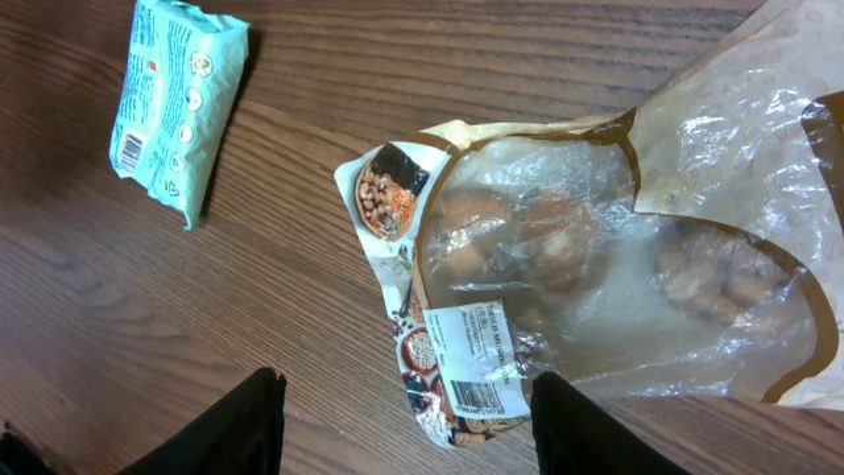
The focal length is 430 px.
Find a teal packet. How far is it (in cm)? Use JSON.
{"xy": [189, 45], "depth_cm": 22.0}
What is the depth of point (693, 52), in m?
0.16
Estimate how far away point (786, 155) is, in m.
0.13
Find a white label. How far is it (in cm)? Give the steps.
Location: (467, 329)
Edges: (462, 306), (491, 417)
Apparent span = √((491 - 462)² + (417 - 306)²) = 115 px
True span ≈ 4.7 cm
Distance = focal length × true span / apparent span = 430 × 4.7 / 115 = 17.6 cm
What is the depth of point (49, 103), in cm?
32.3
